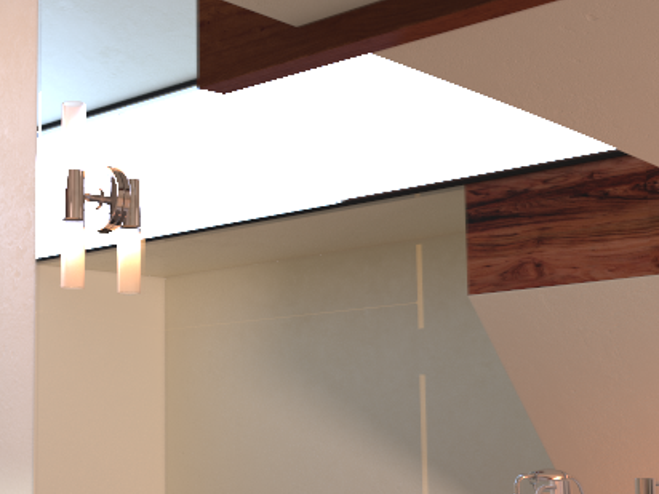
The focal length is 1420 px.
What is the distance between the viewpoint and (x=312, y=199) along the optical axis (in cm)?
215

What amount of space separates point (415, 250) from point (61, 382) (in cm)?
84

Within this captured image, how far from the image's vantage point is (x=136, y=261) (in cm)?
242

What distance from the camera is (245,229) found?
224 centimetres

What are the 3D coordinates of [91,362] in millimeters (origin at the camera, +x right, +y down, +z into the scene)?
(-420, 203, 2477)

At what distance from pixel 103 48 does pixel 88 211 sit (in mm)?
302

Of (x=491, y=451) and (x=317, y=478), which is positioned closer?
(x=491, y=451)

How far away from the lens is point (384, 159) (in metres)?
2.06

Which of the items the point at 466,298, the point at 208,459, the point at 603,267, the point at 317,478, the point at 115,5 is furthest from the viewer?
the point at 115,5

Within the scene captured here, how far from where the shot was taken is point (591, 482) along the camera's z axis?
69.4 inches

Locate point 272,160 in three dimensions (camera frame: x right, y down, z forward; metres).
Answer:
(-0.09, -0.13, 2.22)

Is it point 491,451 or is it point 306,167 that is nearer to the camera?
point 491,451

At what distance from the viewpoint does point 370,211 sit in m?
2.06

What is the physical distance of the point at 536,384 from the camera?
183 cm

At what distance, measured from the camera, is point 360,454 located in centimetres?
202

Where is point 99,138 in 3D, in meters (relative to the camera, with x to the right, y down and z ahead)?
(-0.41, -0.20, 2.54)

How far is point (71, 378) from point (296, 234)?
0.60m

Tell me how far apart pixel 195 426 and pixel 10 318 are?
60cm

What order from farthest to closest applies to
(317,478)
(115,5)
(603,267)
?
1. (115,5)
2. (317,478)
3. (603,267)

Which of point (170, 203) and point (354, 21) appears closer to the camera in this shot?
point (354, 21)

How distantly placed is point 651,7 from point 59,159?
4.02 ft

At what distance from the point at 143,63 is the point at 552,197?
913mm

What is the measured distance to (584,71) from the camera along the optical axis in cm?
184
